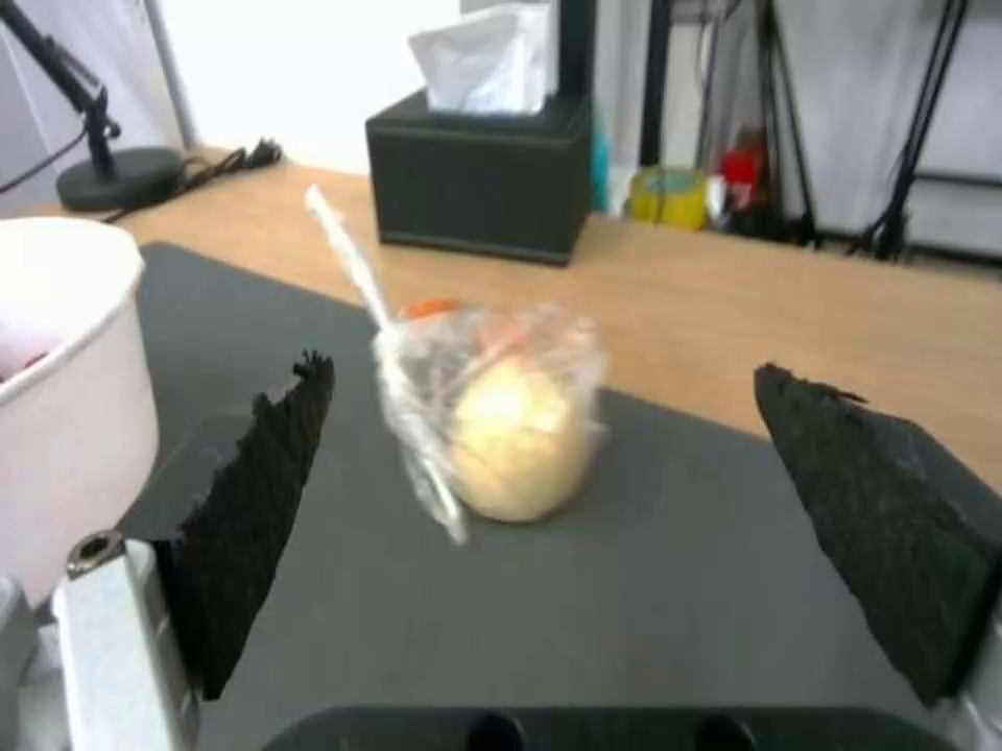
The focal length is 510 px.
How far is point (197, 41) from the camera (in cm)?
77.5
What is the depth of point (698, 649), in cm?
22.4
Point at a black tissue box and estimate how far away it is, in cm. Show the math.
Pixel: (496, 184)
Opposite edges: (371, 174), (589, 180)
Size in the image = sqrt((589 - 371)**2 + (180 - 174)**2) = 218 px
Physical size ~ 21.6 cm
Depth = focal length * physical size / size in the image = 510 * 21.6 / 218 = 50.5 cm
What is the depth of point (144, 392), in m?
0.303
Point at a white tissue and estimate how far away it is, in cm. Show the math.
Pixel: (485, 64)
Opposite edges: (420, 66), (554, 55)
Size in the image = sqrt((554 - 420)**2 + (66 - 55)**2) = 134 px
Physical size ~ 12.8 cm
Depth = focal length * physical size / size in the image = 510 * 12.8 / 134 = 48.7 cm
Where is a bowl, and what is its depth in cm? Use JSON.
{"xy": [78, 413], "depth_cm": 24.2}
